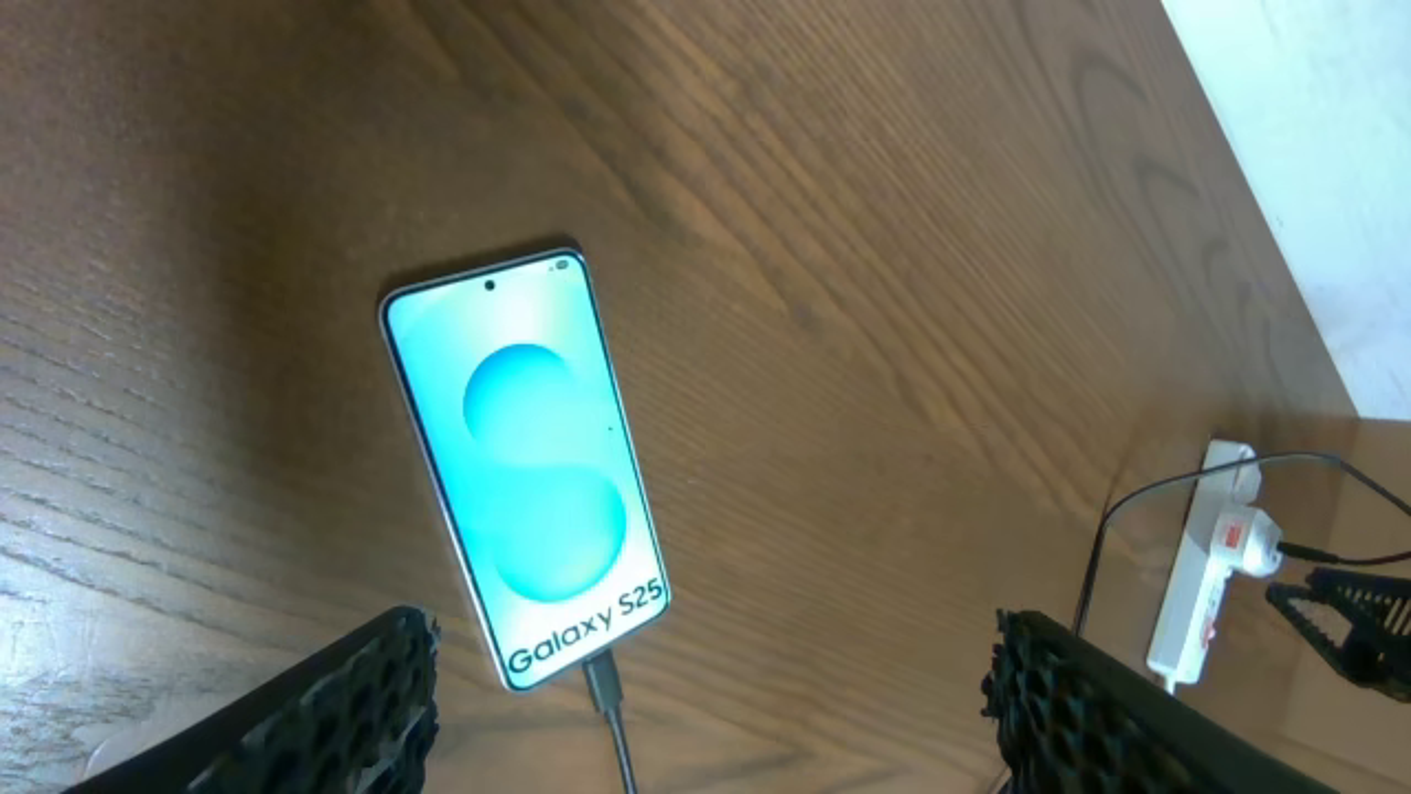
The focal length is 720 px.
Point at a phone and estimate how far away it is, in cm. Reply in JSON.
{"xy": [492, 331], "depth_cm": 23.0}
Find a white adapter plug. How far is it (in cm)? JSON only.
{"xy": [1231, 532], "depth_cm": 56.6}
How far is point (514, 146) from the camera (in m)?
0.24
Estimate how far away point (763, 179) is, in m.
0.30
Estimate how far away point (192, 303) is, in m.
0.19
